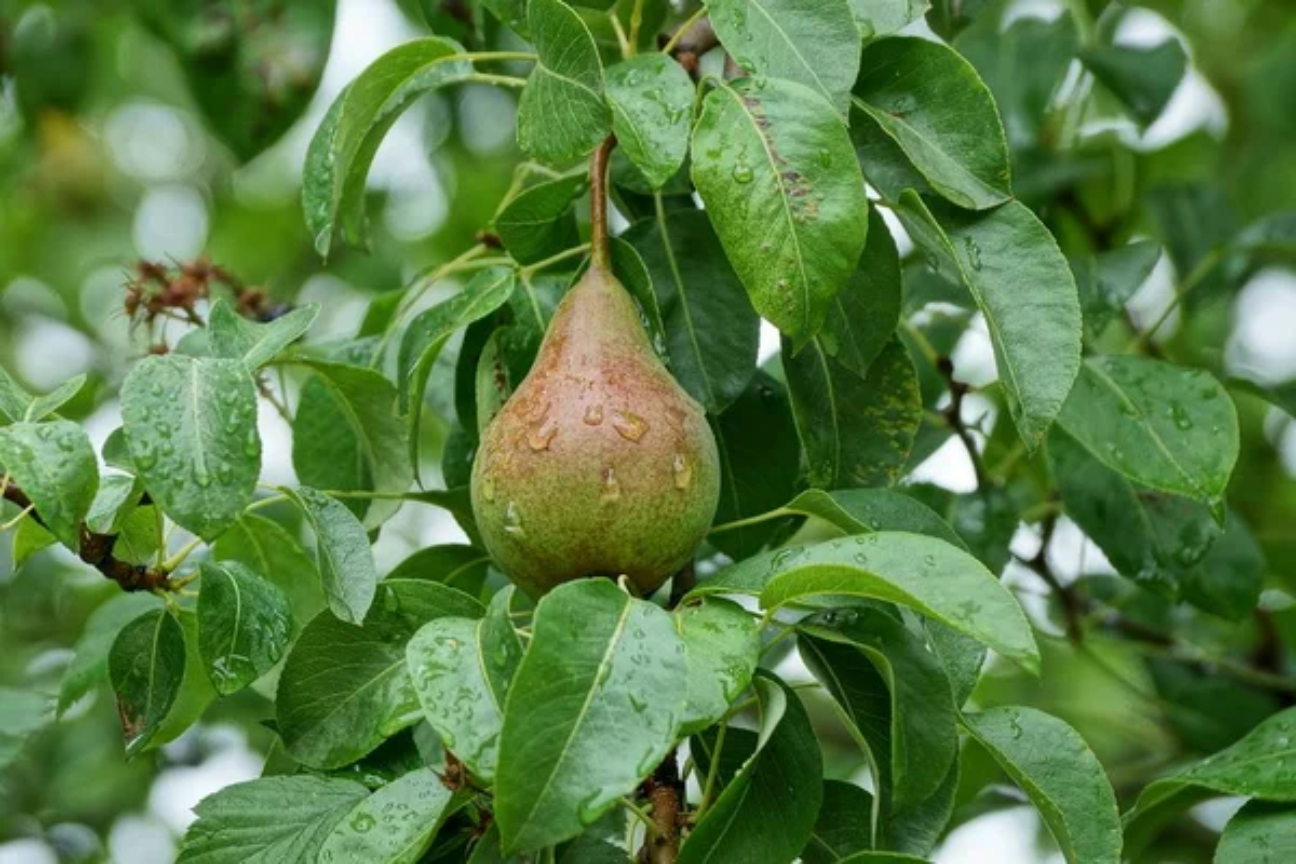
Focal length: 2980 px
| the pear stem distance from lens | 794 millimeters |
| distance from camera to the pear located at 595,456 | 734 millimeters |
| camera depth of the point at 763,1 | 785 millimeters |
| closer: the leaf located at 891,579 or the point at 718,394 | the leaf located at 891,579 |
